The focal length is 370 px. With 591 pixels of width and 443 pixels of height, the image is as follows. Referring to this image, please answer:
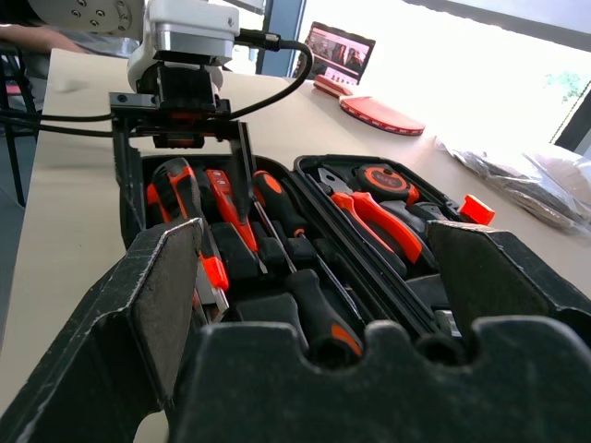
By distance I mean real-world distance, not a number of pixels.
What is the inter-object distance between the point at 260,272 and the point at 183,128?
115 mm

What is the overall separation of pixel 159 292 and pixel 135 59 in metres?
0.22

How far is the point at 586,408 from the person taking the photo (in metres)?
0.04

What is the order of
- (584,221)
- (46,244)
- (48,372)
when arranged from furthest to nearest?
(584,221) > (46,244) > (48,372)

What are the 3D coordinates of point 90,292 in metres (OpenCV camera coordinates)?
(-0.034, 0.013, 0.062)

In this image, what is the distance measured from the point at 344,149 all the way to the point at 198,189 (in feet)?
1.07

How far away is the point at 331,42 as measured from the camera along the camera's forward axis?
37.12 inches

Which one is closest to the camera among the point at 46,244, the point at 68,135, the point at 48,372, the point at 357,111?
the point at 48,372

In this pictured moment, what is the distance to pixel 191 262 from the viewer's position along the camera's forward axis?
94mm

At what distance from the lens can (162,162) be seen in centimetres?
25.5

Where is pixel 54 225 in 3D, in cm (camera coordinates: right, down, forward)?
(-16.5, 0.5, 25.3)

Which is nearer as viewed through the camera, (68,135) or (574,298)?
(574,298)

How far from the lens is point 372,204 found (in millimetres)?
302

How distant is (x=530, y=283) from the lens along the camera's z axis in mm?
63

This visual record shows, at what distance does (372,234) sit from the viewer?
0.859ft

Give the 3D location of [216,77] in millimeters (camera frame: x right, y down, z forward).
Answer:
(-51, -98, 252)

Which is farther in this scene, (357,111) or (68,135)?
(357,111)

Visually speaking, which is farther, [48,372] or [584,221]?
[584,221]

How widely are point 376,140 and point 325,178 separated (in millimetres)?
285

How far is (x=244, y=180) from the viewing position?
0.24m

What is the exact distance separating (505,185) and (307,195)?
382mm

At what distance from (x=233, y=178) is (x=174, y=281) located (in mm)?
181

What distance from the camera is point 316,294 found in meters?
0.20
